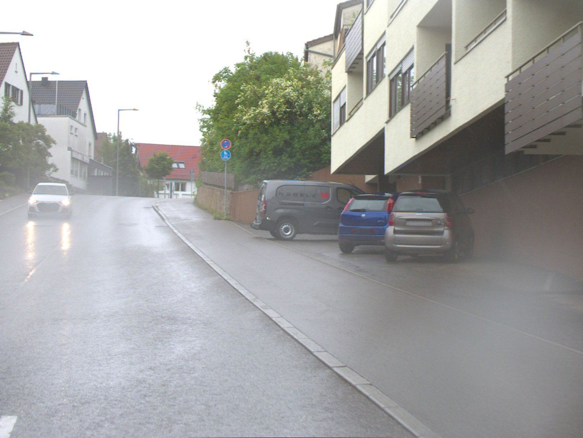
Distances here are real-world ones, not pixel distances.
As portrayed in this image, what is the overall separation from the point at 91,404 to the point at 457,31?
70.0 ft

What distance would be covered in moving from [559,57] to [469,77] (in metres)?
4.15

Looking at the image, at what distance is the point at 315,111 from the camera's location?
50.7m

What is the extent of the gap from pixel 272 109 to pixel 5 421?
4252 centimetres

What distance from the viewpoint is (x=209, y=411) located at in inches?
359

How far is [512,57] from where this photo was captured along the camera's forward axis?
69.0ft

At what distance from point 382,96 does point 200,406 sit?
2812 cm

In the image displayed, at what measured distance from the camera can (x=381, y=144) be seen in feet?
123

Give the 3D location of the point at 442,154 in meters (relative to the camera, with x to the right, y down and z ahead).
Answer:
(3.45, -1.47, 28.66)

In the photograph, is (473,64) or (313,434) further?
(473,64)

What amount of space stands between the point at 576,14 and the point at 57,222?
34250mm

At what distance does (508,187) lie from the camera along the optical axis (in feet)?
93.6

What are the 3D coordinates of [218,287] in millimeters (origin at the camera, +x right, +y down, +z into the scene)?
(-1198, 1115, 20368)

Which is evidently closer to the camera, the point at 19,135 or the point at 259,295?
the point at 259,295

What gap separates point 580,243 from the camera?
75.2ft

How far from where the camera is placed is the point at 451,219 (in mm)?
26684

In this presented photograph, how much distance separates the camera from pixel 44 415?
8.87m

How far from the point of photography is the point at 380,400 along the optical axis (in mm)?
9488

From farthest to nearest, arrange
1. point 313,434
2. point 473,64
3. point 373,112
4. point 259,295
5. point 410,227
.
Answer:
1. point 373,112
2. point 410,227
3. point 473,64
4. point 259,295
5. point 313,434

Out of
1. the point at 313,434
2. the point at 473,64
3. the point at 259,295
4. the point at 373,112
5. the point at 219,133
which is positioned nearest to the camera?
the point at 313,434

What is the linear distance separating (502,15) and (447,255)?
522 centimetres

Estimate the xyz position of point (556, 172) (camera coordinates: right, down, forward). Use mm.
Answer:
(5207, -898, 24602)
